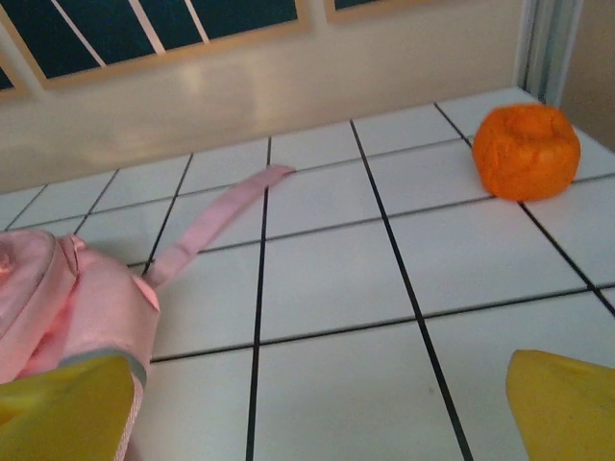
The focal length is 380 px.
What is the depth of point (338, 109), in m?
0.481
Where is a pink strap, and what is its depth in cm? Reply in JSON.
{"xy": [222, 216], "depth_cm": 33.8}
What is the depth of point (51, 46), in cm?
42.9
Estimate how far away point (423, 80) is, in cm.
46.7
